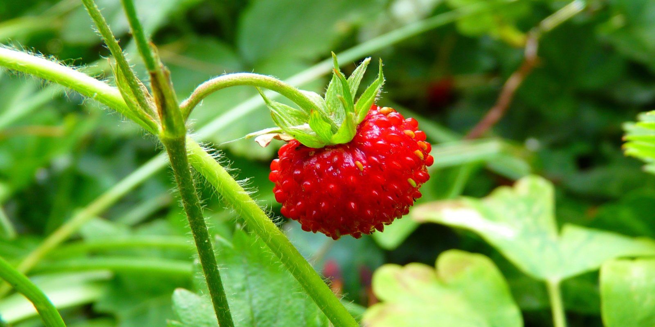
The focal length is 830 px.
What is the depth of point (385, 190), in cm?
6.2
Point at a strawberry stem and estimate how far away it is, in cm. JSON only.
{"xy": [247, 81], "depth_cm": 5.4}
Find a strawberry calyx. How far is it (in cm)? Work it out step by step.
Location: (325, 111)
Edge pixels: (258, 142), (384, 81)
Span in the image = √((384 - 258)² + (142 - 81)²) = 140 px
Actual span ≈ 1.1 cm
Distance = focal length × actual span / span in the image = 830 × 1.1 / 140 = 6.5 cm
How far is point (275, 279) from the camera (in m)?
0.070
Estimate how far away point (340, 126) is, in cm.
6.2
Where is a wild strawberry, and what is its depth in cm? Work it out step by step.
Location: (348, 162)
Edge pixels: (277, 201), (417, 122)
Span in the image = √((417 - 277)² + (201 - 122)²) = 161 px
Actual span ≈ 1.2 cm
Distance = focal length × actual span / span in the image = 830 × 1.2 / 161 = 6.2 cm
